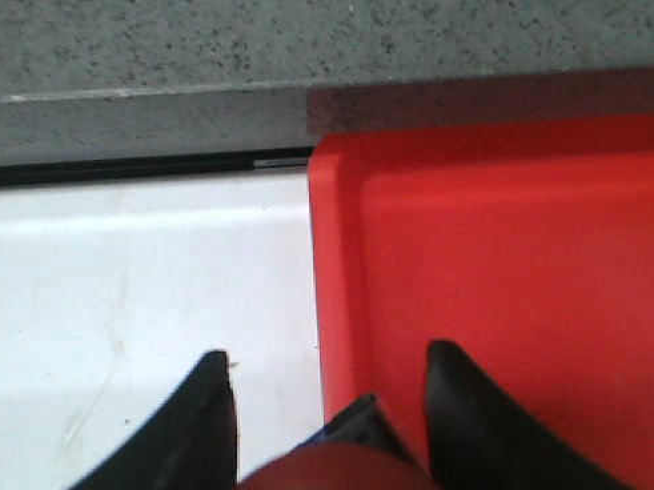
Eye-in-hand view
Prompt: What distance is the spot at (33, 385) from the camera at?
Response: 0.304 m

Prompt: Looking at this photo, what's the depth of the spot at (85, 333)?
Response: 0.312 m

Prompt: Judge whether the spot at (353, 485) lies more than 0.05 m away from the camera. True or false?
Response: true

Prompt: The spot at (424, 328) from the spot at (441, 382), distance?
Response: 0.208 m

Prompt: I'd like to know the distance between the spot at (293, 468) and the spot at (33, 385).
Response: 0.251 m

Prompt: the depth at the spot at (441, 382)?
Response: 0.100 m

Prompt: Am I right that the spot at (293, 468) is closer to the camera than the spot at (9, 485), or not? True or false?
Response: true

